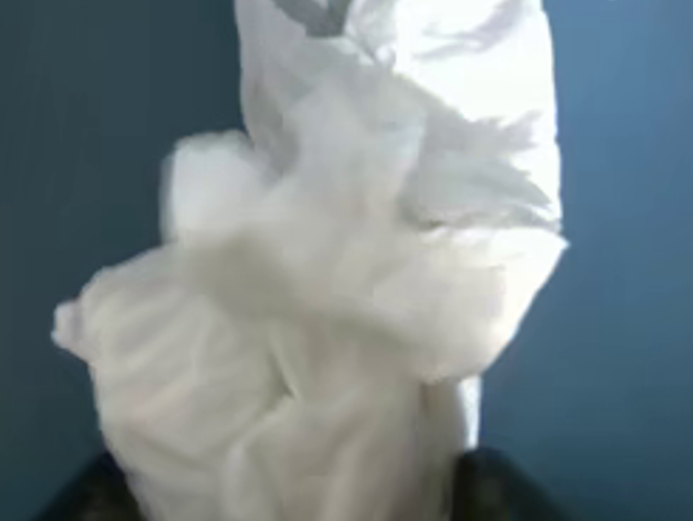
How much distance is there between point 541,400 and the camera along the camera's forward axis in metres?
0.107

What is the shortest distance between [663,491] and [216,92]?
0.063 m

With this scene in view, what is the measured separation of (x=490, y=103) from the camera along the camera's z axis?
8.9 centimetres

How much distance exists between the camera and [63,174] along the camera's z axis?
0.328 feet

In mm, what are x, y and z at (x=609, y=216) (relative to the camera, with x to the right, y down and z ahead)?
(27, -5, 97)

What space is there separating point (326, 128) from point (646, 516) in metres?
0.053

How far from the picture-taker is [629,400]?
0.100m

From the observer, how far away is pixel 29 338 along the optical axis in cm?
10.3

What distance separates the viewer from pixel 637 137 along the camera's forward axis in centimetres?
9.2

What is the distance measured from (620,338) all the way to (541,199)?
18 millimetres

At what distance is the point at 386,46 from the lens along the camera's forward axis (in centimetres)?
8.8

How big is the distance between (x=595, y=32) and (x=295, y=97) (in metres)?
0.031

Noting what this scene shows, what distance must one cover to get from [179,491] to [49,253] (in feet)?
0.112

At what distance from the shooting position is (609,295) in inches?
3.90

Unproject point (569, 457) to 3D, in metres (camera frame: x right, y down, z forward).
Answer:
(0.024, 0.021, 0.106)

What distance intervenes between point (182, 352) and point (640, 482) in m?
0.051

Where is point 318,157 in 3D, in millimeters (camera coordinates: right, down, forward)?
(-3, -9, 83)

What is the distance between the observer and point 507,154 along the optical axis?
9.0 cm
